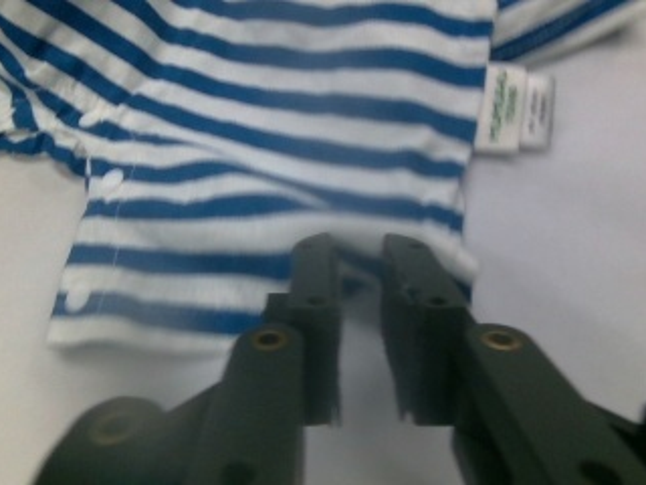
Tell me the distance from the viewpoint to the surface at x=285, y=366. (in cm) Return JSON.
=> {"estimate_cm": 6.4}
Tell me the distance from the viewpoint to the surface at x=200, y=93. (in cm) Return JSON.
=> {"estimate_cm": 19.1}
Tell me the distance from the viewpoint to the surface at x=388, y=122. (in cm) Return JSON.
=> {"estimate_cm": 16.7}
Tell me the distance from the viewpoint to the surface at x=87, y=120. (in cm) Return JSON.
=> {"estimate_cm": 19.1}
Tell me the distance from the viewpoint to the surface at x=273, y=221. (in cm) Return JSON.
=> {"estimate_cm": 14.6}
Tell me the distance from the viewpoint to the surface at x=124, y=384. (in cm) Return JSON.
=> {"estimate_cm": 12.1}
